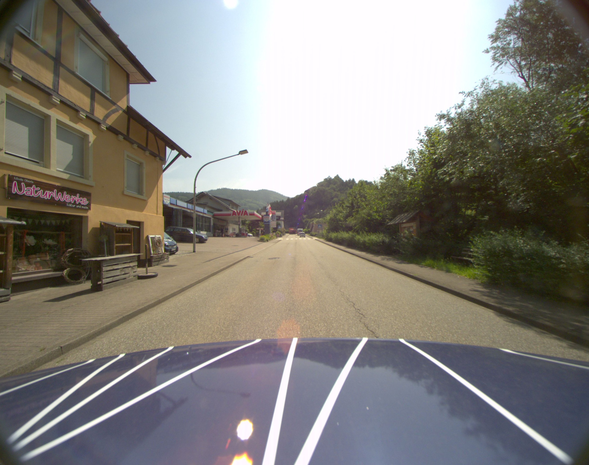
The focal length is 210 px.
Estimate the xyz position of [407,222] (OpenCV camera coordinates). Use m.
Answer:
(6.10, -0.67, 11.27)

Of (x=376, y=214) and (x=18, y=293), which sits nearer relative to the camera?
(x=18, y=293)

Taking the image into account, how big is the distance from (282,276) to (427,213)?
31.4 ft

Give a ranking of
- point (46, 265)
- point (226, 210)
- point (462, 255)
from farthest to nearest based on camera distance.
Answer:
point (226, 210) → point (462, 255) → point (46, 265)

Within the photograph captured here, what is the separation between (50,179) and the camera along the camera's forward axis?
580 centimetres

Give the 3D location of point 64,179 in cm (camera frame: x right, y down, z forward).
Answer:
(-711, -171, 637)

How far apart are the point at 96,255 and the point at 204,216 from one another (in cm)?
3007

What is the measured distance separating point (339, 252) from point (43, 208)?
15602 mm

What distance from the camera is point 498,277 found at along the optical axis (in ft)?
18.2

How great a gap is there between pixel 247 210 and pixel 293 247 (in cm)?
1963

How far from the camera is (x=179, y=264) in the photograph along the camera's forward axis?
1098 cm

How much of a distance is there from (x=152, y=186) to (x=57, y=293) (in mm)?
5807

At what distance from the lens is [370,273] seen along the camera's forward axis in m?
8.53

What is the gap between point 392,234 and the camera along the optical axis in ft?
51.3

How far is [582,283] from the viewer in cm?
388

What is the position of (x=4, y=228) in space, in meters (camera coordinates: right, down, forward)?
(-6.30, -0.13, 4.48)

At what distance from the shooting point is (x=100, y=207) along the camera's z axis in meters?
7.37

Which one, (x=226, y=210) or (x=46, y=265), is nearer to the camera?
(x=46, y=265)

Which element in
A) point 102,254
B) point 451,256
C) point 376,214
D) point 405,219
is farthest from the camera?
point 376,214

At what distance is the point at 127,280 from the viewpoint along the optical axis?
20.4 ft

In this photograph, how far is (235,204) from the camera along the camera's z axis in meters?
53.1

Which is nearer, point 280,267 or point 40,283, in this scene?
point 40,283

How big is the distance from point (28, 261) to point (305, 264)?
9.25 m
